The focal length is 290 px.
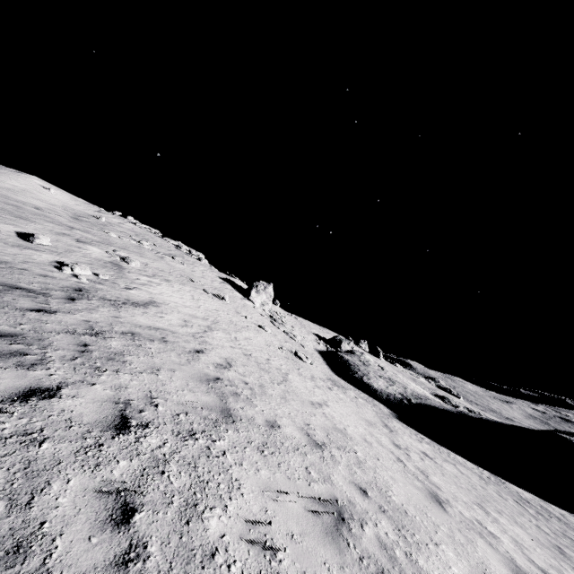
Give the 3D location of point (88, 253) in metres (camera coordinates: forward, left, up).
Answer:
(15.85, 10.97, 1.86)

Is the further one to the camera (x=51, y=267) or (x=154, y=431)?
(x=51, y=267)

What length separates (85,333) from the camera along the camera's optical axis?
629 centimetres

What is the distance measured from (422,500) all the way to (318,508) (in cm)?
348

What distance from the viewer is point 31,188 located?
2764 centimetres

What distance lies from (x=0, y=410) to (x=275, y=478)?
337cm

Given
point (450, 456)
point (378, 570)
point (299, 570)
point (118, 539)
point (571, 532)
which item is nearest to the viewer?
point (118, 539)

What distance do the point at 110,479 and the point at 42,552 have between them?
0.81 m

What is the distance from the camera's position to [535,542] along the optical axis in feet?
24.2

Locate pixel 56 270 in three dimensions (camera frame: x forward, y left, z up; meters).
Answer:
(10.92, 8.79, 0.63)

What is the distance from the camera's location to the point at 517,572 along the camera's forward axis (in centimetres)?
487

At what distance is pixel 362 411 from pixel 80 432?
1357cm

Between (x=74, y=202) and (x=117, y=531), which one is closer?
(x=117, y=531)

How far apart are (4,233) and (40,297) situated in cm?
721

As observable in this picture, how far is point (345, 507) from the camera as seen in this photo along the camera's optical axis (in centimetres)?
427

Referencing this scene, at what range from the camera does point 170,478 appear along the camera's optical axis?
10.2 ft

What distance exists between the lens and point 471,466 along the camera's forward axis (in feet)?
54.3

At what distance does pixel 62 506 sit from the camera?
2.28m

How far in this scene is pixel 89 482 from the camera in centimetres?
259

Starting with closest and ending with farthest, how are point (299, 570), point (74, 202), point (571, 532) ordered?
1. point (299, 570)
2. point (571, 532)
3. point (74, 202)

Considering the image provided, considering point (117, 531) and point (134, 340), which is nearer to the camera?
point (117, 531)

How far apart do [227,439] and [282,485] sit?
1.07m

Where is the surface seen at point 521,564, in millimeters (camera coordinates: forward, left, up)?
(5324, -4351, -5150)
